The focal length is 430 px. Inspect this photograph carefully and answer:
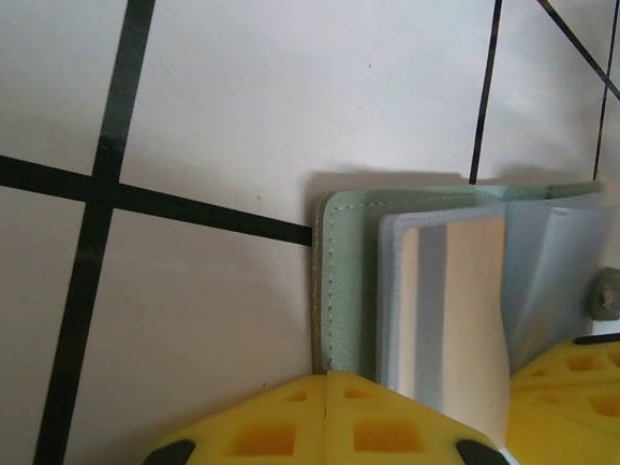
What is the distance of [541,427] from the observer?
0.379 ft

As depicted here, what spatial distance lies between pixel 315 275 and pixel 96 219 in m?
0.044

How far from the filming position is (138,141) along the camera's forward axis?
67 mm

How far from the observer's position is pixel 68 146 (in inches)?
2.41

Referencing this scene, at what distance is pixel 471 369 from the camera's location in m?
0.113

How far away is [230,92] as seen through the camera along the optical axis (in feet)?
0.251

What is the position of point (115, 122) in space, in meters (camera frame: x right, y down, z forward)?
(-0.030, -0.017, 0.065)

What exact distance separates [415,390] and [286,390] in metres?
0.035

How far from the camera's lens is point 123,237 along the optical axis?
0.219ft

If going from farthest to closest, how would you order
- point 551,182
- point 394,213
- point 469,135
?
point 551,182 > point 469,135 > point 394,213

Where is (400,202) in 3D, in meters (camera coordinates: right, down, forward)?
(0.022, -0.007, 0.104)

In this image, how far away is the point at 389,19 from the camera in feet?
0.330

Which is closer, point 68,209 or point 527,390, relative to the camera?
point 68,209

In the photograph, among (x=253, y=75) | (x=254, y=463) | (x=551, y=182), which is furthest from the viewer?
(x=551, y=182)

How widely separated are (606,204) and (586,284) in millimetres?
50

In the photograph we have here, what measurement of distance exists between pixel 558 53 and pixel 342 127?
118 mm

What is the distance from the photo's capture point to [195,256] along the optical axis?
0.074 m

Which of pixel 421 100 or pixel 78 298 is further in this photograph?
pixel 421 100

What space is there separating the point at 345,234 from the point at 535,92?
0.105 m

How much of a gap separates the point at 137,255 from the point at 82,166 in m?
0.015

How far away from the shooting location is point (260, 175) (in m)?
0.081

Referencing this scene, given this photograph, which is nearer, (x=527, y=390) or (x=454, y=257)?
(x=454, y=257)

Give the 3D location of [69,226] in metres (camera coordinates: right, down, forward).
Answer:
(-0.035, -0.001, 0.062)
